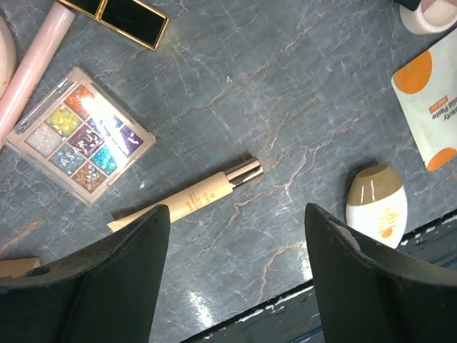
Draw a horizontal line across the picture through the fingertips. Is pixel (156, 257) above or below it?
Pixel (156, 257) appears below the fingertips in the picture.
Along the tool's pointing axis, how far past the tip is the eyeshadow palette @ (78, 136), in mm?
I'd say 76 millimetres.
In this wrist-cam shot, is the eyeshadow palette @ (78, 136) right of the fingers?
no
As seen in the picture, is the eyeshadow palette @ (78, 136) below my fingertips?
No.
